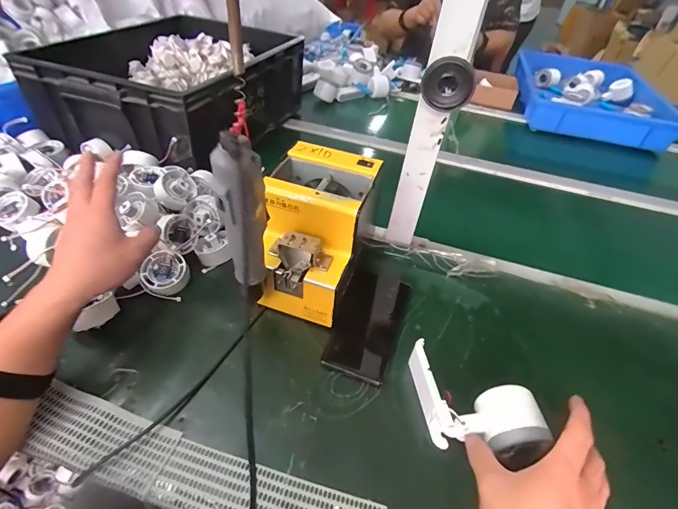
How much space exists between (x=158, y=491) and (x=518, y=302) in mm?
465

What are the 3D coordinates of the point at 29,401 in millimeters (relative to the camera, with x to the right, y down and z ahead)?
(-274, 130, 327)

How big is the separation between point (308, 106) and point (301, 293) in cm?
77.7

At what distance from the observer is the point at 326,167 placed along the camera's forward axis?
0.475 m

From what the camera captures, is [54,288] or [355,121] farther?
[355,121]

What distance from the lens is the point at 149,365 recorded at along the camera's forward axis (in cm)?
39.8

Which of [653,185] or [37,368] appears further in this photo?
[653,185]

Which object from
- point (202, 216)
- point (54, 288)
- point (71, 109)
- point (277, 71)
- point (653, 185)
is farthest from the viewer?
point (653, 185)

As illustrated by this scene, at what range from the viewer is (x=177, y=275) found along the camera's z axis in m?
0.471

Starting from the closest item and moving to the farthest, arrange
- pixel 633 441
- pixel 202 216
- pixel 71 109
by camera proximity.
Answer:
pixel 633 441
pixel 202 216
pixel 71 109

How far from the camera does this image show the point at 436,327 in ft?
1.567

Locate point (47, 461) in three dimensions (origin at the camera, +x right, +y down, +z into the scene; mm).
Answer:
(-646, 459, 821)

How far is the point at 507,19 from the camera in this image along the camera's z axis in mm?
1352

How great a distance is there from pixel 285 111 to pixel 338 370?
2.242 ft

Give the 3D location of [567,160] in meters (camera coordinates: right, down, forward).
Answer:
(0.646, -0.267, 1.048)

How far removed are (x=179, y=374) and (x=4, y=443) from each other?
145 millimetres

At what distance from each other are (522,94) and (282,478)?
1.186 meters

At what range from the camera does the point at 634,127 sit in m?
0.910

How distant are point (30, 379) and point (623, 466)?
575mm

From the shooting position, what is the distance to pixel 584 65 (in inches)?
48.79

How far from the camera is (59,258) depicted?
0.343 m

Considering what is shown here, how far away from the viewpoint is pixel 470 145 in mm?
1876
